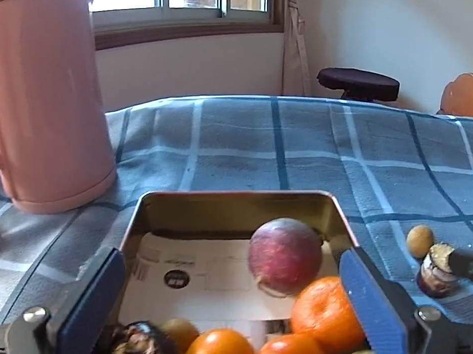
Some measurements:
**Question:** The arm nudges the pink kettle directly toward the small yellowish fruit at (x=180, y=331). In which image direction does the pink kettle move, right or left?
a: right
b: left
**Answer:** a

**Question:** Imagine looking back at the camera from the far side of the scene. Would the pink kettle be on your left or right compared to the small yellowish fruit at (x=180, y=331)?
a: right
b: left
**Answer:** a

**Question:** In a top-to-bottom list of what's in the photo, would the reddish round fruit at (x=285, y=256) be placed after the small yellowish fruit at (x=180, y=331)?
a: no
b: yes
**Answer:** a

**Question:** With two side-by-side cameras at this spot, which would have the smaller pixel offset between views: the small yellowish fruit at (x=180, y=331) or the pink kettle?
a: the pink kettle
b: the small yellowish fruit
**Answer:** a

